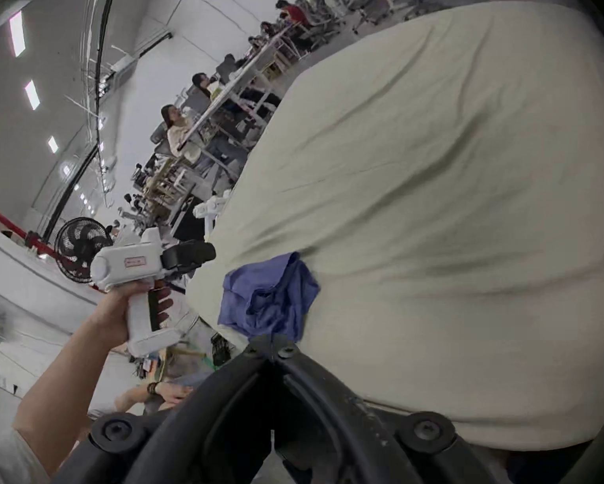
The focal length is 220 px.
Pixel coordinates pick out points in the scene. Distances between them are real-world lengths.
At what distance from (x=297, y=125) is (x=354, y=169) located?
1.451 feet

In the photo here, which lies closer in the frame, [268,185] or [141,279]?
[141,279]

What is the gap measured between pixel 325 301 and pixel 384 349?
0.136 meters

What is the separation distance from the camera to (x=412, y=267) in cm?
30.7

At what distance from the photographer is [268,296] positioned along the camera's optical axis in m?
0.418

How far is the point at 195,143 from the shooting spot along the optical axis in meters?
1.932

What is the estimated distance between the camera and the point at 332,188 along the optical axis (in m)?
0.494

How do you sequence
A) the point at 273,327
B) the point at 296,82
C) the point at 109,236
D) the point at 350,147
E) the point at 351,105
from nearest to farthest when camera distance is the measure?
the point at 273,327 < the point at 350,147 < the point at 351,105 < the point at 109,236 < the point at 296,82

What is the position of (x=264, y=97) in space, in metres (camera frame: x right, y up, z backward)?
(-0.251, 1.070, -1.420)

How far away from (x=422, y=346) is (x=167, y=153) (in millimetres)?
2859

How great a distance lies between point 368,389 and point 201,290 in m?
0.630

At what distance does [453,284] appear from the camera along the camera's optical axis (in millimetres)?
257

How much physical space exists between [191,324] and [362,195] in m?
1.661

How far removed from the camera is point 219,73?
1782mm

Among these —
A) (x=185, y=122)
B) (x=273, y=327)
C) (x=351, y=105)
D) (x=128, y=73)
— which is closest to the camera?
(x=273, y=327)

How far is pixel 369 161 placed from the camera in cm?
45.5

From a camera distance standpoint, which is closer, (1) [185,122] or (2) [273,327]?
(2) [273,327]

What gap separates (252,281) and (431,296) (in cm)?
32.6

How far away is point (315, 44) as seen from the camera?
337.1 cm

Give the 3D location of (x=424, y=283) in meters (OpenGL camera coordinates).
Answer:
(0.174, -0.058, -0.286)

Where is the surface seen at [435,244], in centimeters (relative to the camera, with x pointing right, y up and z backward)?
(19.8, -0.4, -29.7)

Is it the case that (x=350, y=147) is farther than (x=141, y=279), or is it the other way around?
(x=350, y=147)

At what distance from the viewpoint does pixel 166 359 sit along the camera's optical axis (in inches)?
38.96
